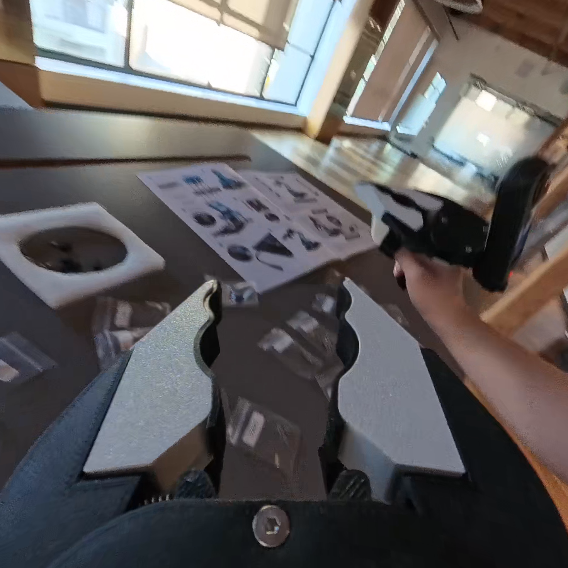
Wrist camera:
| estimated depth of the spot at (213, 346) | 4.2 inches. |
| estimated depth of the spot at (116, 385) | 3.1 inches. |
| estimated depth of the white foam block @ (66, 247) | 12.5 inches. |
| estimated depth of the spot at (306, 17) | 204.9 inches. |
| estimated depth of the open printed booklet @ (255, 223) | 19.5 inches. |
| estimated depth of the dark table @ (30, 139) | 17.6 inches. |
